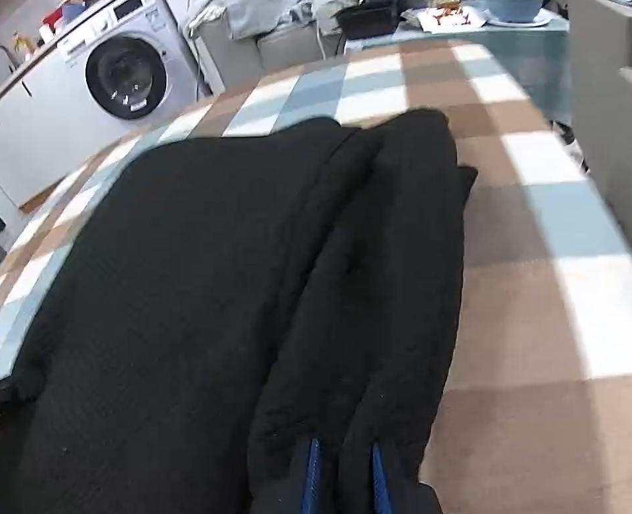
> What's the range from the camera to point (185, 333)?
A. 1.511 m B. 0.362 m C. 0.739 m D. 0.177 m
D.
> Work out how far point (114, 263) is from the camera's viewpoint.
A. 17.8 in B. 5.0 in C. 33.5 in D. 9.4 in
D.
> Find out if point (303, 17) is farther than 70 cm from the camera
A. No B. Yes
B.
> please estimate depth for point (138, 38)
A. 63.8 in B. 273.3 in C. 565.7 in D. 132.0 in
A.
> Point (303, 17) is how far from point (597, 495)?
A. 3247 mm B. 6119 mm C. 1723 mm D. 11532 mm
C.
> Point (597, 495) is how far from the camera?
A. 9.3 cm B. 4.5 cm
A.
